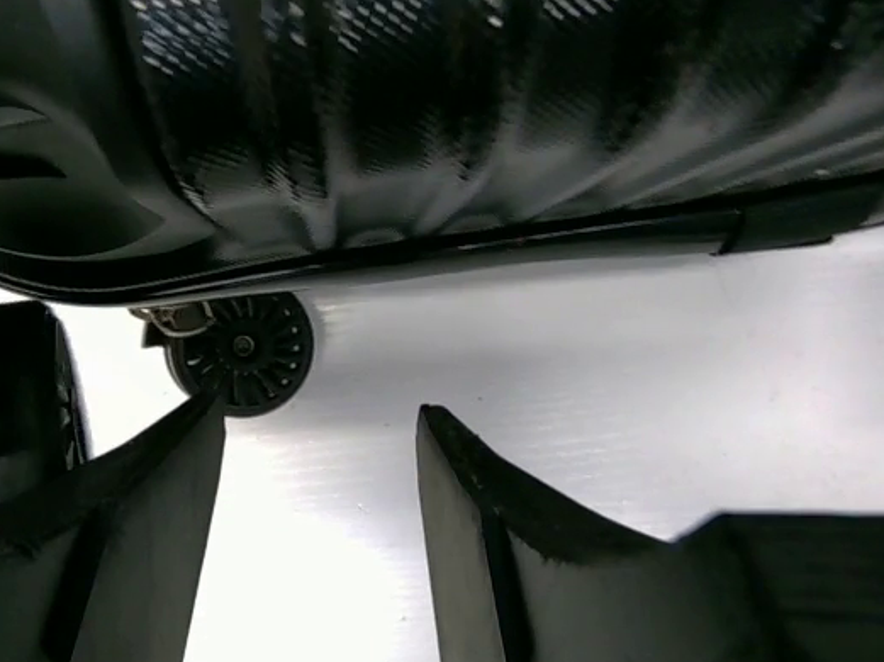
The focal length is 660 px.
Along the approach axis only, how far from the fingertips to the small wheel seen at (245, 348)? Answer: I'd say 7.9 cm.
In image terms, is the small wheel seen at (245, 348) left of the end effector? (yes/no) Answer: Yes
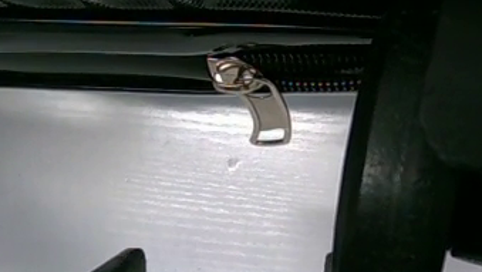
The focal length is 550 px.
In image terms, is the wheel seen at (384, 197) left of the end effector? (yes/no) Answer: No
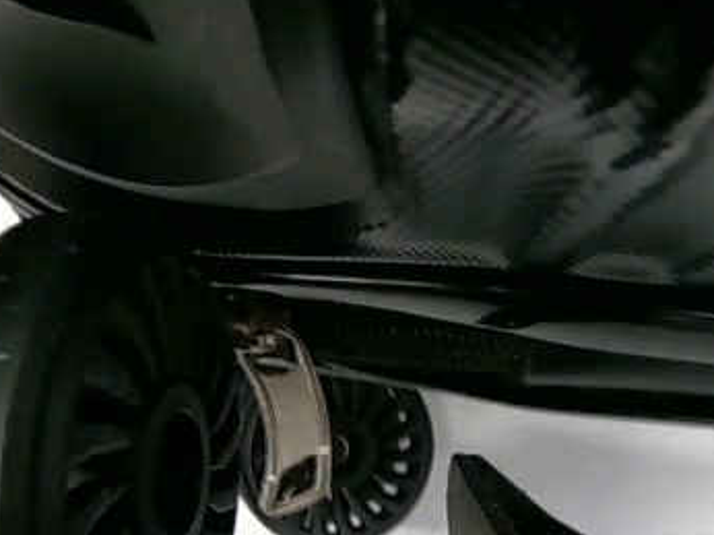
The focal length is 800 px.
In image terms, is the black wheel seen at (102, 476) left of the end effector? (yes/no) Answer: Yes
